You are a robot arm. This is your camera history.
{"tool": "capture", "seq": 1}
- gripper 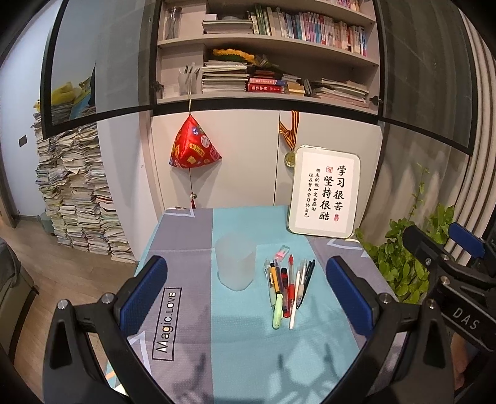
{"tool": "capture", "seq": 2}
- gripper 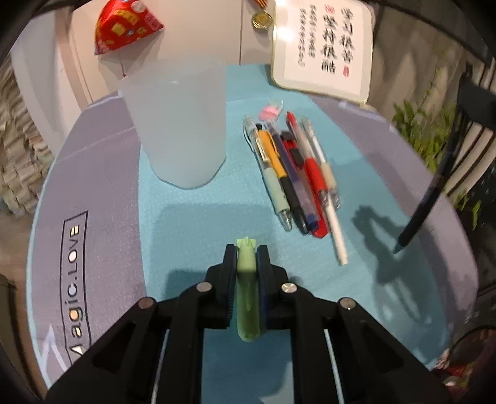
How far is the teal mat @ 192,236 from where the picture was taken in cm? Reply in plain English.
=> The camera is separated from the teal mat @ 192,236 by 13.4 centimeters.
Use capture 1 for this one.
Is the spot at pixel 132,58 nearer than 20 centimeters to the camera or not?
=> No.
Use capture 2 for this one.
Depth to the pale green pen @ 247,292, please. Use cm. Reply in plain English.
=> The z-distance from the camera to the pale green pen @ 247,292 is 10.7 centimeters.
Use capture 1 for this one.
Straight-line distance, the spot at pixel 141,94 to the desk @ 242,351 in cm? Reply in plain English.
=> The actual distance between the spot at pixel 141,94 and the desk @ 242,351 is close to 81.5 centimeters.
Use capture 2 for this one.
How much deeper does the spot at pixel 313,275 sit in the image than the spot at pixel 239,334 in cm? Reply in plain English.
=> The distance from the camera to the spot at pixel 313,275 exceeds that to the spot at pixel 239,334 by 2.6 centimeters.
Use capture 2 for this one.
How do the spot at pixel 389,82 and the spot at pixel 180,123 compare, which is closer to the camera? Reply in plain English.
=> Of the spot at pixel 389,82 and the spot at pixel 180,123, the camera is closer to the spot at pixel 180,123.
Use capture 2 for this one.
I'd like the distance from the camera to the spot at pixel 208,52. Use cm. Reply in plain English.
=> From where the picture was taken, the spot at pixel 208,52 is about 43.5 centimeters away.
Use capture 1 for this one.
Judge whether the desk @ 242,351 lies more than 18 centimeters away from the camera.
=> Yes.
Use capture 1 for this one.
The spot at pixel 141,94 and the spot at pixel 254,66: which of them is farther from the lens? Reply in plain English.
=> Of the spot at pixel 141,94 and the spot at pixel 254,66, the one sitting further away is the spot at pixel 254,66.
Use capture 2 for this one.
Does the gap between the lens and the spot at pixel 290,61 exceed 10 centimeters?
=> Yes.
